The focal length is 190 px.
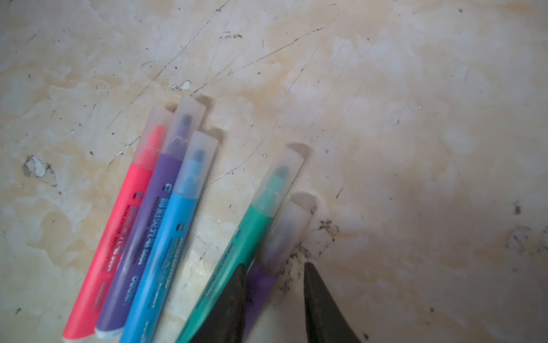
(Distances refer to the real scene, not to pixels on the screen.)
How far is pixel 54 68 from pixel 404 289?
0.903 feet

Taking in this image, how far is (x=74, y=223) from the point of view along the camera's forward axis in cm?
12.7

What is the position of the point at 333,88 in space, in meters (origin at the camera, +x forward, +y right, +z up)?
(0.122, 0.037, 0.048)

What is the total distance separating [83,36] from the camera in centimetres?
14.8

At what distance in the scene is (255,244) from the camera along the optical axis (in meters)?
0.10

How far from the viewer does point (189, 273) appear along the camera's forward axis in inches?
4.49

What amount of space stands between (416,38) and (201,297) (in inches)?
7.57

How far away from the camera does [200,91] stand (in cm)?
13.1

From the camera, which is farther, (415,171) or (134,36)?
(134,36)

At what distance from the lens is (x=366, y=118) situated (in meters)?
0.12

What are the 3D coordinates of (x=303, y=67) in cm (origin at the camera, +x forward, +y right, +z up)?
(12.6, 1.8, 6.2)

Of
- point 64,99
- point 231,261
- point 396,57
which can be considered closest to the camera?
point 231,261

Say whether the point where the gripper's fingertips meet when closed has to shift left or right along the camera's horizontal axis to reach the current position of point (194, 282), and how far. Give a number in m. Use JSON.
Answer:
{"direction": "left", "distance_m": 0.049}

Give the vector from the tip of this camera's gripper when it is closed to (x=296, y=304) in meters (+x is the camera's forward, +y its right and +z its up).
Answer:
(0.012, 0.011, -0.020)

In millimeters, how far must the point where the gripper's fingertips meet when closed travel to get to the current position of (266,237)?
21

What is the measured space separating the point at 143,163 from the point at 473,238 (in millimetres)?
189

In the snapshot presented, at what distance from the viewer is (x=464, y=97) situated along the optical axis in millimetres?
113

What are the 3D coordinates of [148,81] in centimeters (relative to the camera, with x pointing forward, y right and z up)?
(13.7, -9.1, 5.8)

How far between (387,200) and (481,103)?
7.7cm

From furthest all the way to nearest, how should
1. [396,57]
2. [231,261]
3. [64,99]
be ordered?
1. [64,99]
2. [396,57]
3. [231,261]

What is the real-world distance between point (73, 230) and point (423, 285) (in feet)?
0.70

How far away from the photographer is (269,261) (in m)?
0.11

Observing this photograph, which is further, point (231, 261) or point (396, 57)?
point (396, 57)

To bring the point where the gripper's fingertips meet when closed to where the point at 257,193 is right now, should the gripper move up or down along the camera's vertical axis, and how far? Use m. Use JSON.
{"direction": "up", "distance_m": 0.037}

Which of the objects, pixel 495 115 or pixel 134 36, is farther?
pixel 134 36

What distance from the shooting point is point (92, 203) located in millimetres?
128
